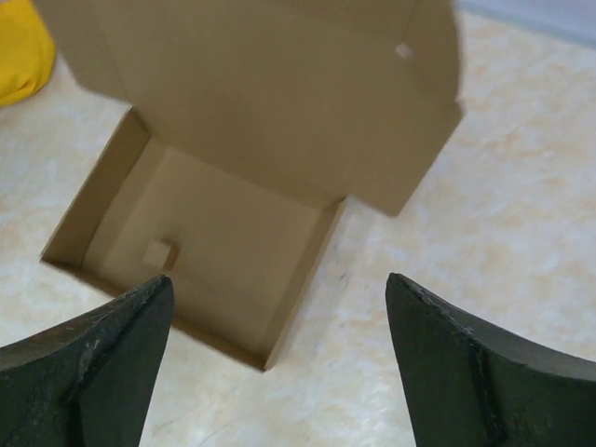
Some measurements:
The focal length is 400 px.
Prompt: Tell me the distance from the viewpoint to the point at (233,91).
Response: About 341 millimetres

Prompt: Tell me the distance from the viewpoint to the point at (444,239).
Response: About 460 millimetres

Prompt: Tell me the distance from the viewpoint to the point at (367,333).
Response: About 434 millimetres

Prompt: Tell me the distance from the viewpoint to the point at (385,398).
Response: About 417 millimetres

Prompt: Tell me the distance from the viewpoint to the point at (437,240).
Response: About 460 millimetres

Prompt: Tell me the distance from the viewpoint to the point at (440,132).
Response: About 279 millimetres

Prompt: how far between the point at (367,333) and the point at (178,142)
Response: About 306 millimetres

Prompt: Check whether the distance from the camera to the point at (178,142) exceeds 850 millimetres.
Response: No

